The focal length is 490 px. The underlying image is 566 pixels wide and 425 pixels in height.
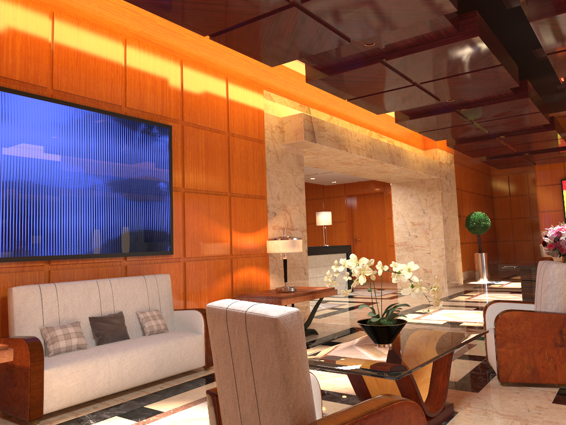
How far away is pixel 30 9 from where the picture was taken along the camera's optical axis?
173 inches

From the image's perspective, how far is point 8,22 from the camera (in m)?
4.23

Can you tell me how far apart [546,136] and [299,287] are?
22.8 ft

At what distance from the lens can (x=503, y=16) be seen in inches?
261

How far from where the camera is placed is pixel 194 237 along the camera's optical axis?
576 centimetres

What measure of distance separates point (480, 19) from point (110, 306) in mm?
4736

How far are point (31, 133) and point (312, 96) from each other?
16.3 ft

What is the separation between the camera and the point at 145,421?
340 cm

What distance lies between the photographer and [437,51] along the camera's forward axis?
550 centimetres

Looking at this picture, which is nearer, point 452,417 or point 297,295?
point 452,417

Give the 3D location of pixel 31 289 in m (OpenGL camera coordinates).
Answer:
(-2.02, -0.78, -3.93)

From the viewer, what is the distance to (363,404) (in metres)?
1.78

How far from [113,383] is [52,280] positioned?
1.10 metres

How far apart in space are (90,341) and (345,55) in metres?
4.06

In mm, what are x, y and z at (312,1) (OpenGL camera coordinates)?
(258, 1663, -4270)

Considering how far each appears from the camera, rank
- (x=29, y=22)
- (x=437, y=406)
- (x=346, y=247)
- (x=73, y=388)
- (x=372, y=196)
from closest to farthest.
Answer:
(x=437, y=406)
(x=73, y=388)
(x=29, y=22)
(x=346, y=247)
(x=372, y=196)

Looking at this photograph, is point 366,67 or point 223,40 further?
point 366,67

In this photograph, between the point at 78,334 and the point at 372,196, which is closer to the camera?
the point at 78,334

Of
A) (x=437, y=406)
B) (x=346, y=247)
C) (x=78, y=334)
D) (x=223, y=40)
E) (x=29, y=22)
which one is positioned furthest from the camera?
(x=346, y=247)

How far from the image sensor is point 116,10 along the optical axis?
5.20 meters

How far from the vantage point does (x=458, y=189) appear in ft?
48.1

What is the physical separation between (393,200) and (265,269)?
275 inches

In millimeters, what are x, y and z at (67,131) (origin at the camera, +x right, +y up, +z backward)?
(-1992, 567, -4521)
